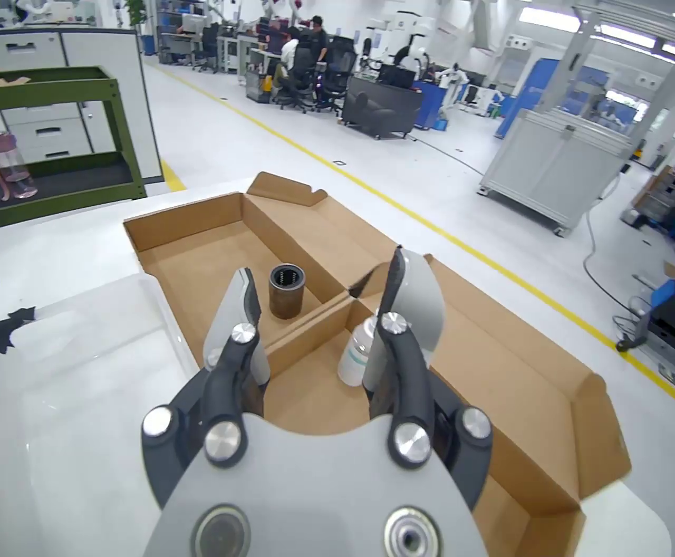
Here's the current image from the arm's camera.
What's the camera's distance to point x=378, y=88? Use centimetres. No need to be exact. about 339 cm
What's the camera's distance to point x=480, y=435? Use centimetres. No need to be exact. about 6 cm
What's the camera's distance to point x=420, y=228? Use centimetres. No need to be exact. about 192 cm
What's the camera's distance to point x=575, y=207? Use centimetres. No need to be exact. about 220 cm
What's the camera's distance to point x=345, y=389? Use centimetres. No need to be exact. about 33 cm
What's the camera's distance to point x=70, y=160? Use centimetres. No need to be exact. about 93 cm
